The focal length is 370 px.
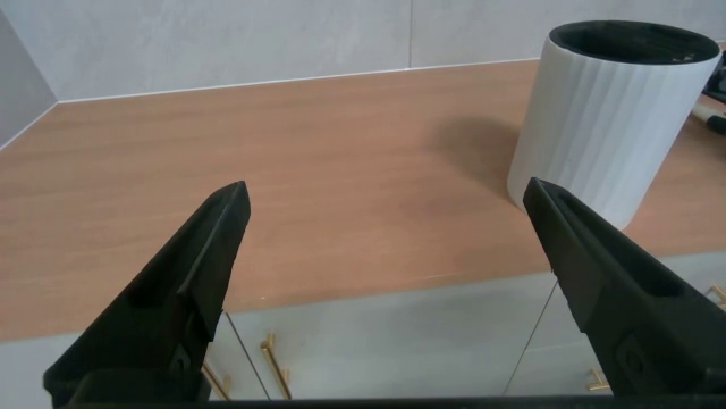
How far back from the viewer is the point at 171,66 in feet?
2.589

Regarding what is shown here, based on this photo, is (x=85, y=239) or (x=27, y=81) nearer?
(x=85, y=239)

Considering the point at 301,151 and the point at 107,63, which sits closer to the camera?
the point at 301,151

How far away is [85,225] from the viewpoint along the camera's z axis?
1.566ft

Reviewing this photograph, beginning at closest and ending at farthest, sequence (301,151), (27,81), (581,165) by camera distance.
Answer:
(581,165) → (301,151) → (27,81)

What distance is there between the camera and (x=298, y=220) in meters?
0.472

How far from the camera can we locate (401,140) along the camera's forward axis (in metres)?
0.627

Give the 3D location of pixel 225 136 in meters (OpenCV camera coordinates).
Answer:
(-0.247, -0.133, 0.653)

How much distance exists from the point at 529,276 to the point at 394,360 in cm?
23.5

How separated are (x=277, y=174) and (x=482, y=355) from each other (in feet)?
1.377

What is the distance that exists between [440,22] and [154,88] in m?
0.659

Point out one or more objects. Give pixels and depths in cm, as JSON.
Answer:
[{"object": "holder", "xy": [608, 114], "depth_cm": 34.7}]

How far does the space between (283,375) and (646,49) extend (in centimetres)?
55.3

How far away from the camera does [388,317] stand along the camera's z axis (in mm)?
445

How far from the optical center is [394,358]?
52.6 centimetres

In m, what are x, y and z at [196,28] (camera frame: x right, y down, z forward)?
(-0.345, -0.377, 0.750)

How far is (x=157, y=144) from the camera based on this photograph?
2.092 ft

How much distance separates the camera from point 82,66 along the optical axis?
0.763 meters
